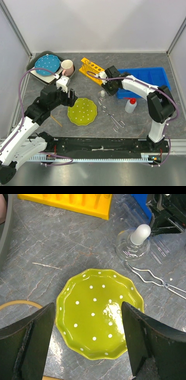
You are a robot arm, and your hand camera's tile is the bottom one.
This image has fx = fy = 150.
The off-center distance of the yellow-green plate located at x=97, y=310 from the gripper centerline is 1.9 cm right.
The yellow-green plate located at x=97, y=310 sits 33.8 cm from the camera.
